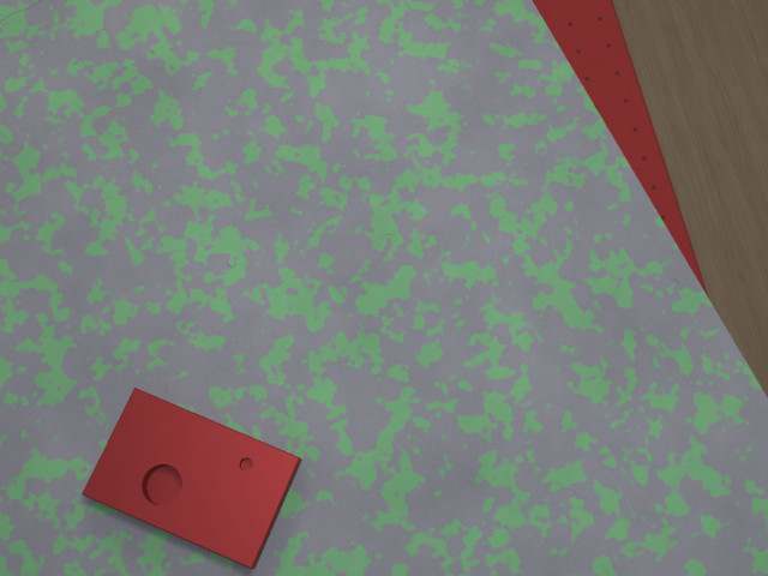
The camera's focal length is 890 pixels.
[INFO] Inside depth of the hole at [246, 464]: 0.5 centimeters
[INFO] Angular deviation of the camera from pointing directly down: 16°
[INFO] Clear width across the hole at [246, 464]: 0.5 centimeters
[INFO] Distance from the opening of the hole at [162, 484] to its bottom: 0.9 centimeters
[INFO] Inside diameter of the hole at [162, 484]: 1.7 centimeters
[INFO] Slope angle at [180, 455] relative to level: 0°
